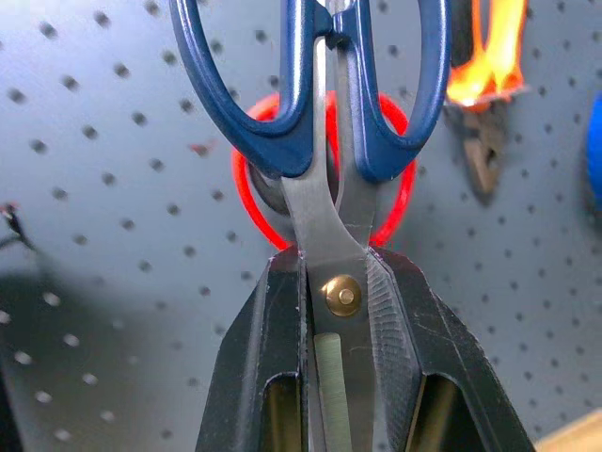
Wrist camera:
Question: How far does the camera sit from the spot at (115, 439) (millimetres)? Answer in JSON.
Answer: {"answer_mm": 210}

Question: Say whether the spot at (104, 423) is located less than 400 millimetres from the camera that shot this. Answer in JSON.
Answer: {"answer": true}

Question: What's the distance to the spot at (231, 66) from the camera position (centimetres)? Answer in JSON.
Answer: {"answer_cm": 19.4}

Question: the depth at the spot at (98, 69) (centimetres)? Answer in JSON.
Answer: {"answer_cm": 18.2}

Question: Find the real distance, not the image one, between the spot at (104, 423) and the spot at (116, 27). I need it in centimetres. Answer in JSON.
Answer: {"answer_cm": 21.2}

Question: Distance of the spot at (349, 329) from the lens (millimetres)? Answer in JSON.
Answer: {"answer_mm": 94}

